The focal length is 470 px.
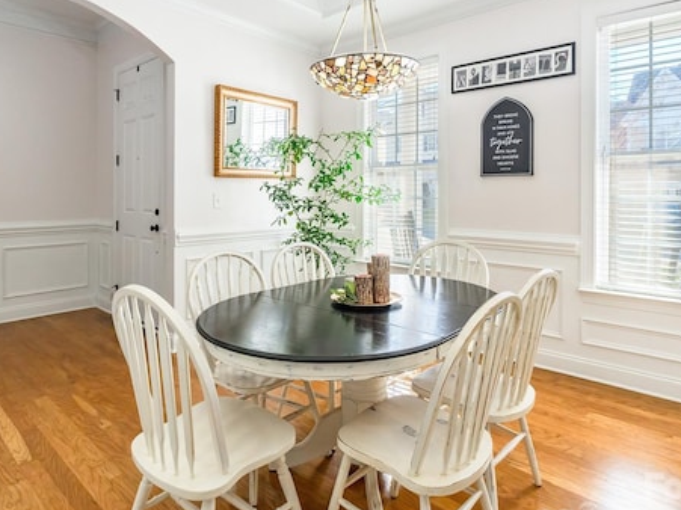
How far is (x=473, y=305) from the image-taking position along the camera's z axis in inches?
82.9

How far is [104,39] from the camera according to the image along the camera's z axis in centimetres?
480

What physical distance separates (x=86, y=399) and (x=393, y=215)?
2817 mm

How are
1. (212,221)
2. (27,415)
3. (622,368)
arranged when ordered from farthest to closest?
(212,221) > (622,368) > (27,415)

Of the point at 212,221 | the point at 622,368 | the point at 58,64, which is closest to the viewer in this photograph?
the point at 622,368

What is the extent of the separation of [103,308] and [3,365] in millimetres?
1605

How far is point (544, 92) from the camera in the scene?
3387 millimetres

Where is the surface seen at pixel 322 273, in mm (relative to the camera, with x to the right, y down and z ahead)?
(-123, 120, 3101)

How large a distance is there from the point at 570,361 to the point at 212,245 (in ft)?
9.24

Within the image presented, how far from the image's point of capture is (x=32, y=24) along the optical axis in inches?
173

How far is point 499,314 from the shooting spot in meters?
1.39

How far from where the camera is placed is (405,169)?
419cm

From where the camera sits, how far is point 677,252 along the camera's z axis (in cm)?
301

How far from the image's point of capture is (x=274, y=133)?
14.1 feet

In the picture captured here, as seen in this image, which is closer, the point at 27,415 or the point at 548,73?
the point at 27,415

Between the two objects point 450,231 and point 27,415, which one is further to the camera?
point 450,231

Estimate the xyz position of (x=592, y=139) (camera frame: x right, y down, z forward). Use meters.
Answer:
(1.67, -0.77, 3.22)

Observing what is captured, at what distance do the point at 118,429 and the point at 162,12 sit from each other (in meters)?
2.86

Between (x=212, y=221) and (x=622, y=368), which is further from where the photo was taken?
(x=212, y=221)

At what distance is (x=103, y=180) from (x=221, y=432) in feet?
14.7

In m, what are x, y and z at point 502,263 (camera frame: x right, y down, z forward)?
(1.22, 0.06, 3.67)

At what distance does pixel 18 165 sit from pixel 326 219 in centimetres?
312

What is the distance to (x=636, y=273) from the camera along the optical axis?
318 cm
